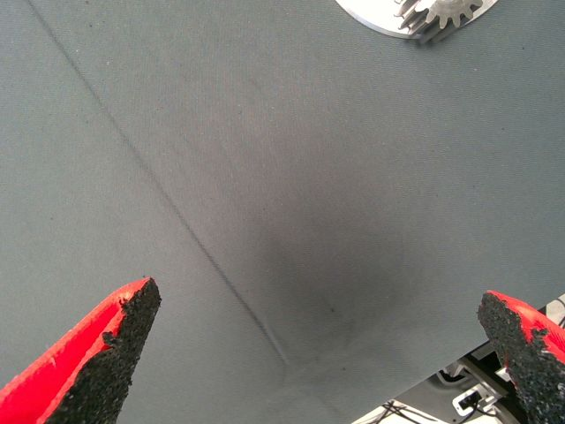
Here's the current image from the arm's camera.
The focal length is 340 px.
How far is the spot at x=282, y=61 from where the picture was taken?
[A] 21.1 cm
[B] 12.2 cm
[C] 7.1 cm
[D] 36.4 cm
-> A
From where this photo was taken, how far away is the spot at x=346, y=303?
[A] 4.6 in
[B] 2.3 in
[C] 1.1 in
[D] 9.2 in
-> D
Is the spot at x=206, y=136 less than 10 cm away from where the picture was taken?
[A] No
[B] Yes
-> A
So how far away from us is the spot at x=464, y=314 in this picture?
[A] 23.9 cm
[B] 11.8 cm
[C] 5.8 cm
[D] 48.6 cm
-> A
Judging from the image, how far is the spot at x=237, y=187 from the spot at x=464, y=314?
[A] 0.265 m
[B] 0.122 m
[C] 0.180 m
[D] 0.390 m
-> C
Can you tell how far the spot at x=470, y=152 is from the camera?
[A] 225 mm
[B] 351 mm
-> A
